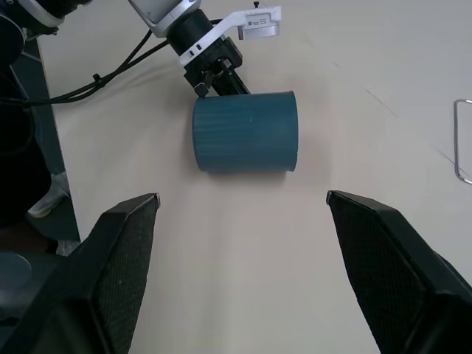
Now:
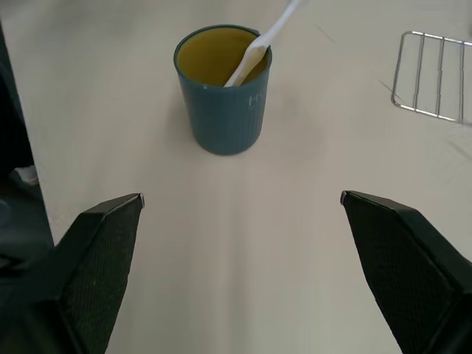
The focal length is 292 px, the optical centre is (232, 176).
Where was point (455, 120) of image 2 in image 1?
out of view
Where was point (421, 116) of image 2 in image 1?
out of view
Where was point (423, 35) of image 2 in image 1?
out of view
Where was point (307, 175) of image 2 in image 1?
hidden
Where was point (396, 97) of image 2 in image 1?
[460, 171]
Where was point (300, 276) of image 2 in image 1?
out of view
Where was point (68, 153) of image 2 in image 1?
hidden
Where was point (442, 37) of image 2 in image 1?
out of view
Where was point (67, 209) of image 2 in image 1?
hidden
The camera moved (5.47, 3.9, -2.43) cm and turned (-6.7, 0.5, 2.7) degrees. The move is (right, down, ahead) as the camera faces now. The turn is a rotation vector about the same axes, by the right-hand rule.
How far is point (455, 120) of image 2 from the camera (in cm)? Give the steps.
Same point in image 1: out of view, so can't triangulate
Depth ~ 33.6 cm
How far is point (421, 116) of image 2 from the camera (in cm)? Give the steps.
Same point in image 1: out of view, so can't triangulate
Depth ~ 33.6 cm
